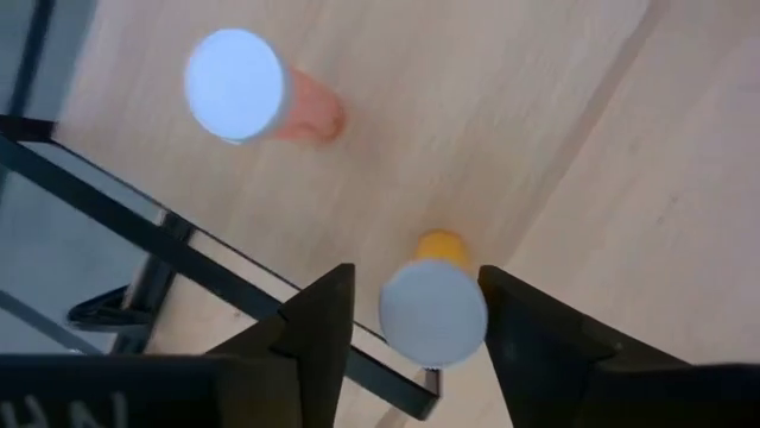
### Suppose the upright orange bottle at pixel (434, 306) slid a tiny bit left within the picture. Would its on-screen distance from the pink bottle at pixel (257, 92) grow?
No.

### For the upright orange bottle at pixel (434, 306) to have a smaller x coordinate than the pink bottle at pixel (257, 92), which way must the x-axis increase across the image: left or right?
Left.

